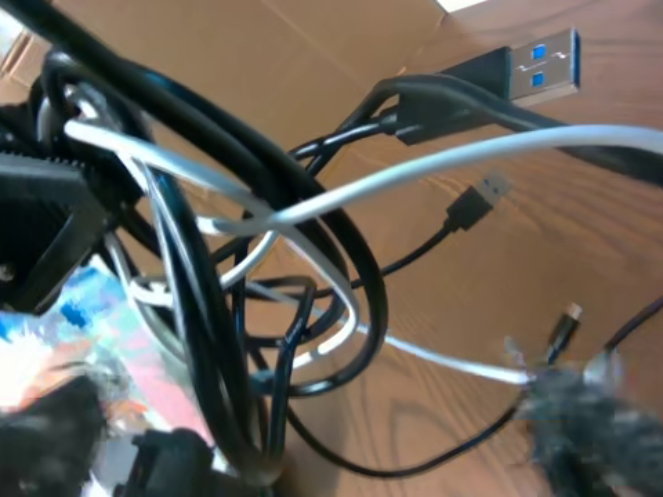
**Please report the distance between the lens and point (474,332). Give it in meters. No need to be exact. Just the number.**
0.42

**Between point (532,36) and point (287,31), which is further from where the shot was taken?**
point (287,31)

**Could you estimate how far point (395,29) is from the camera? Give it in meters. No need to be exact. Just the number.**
0.90

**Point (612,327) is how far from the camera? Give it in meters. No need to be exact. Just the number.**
0.32

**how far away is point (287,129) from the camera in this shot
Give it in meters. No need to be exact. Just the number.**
0.91

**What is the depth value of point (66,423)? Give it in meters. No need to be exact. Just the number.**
0.08

